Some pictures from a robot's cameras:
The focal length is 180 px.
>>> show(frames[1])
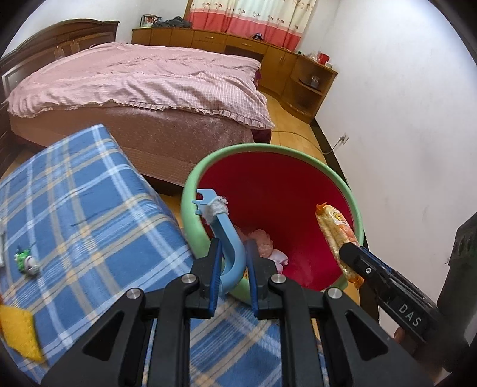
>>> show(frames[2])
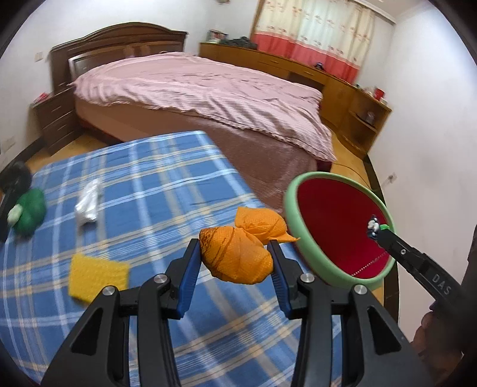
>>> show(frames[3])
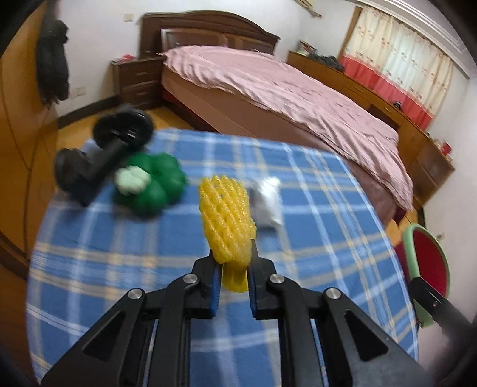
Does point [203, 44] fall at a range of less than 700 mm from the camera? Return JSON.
{"estimate": false}

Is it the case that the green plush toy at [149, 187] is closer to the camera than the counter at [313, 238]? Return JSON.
{"estimate": true}

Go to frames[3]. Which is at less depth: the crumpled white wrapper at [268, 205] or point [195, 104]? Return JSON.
{"estimate": "crumpled white wrapper at [268, 205]"}

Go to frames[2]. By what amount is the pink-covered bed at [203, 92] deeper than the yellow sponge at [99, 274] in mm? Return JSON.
{"estimate_mm": 631}

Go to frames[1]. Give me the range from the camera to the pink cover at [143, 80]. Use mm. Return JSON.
{"estimate_mm": 563}

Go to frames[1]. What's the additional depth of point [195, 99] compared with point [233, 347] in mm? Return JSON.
{"estimate_mm": 437}

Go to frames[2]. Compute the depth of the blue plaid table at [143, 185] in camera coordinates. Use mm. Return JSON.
{"estimate_mm": 267}

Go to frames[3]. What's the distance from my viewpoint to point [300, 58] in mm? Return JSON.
{"estimate_mm": 2398}

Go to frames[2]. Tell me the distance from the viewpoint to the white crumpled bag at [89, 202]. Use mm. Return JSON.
{"estimate_mm": 195}

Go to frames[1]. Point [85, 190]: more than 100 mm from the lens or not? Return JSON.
{"estimate": true}

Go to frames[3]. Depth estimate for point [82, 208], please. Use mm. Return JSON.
{"estimate_mm": 173}

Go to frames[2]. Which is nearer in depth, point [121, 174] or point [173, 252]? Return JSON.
{"estimate": "point [173, 252]"}

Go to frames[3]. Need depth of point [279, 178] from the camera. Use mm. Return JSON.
{"estimate_mm": 287}

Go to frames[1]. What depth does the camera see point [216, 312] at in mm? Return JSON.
{"estimate_mm": 140}

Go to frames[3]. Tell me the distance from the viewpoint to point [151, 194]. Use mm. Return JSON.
{"estimate_mm": 185}

